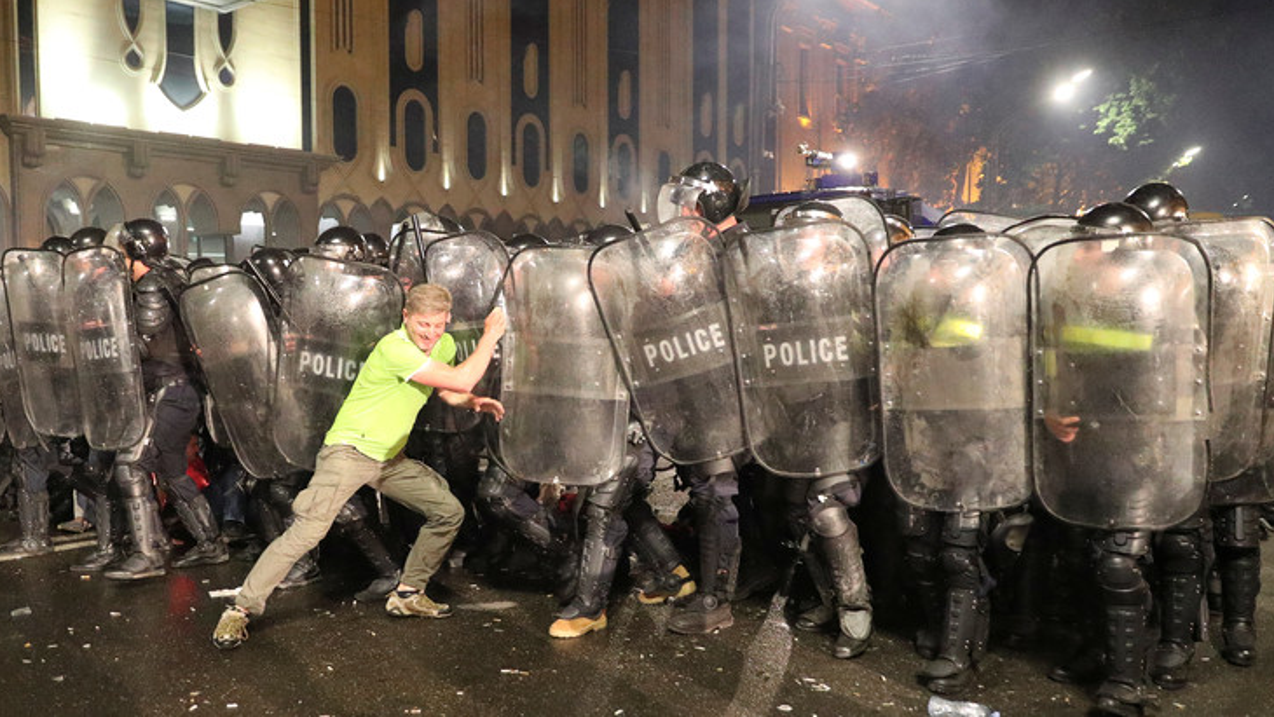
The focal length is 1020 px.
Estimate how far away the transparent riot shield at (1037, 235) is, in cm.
463.7
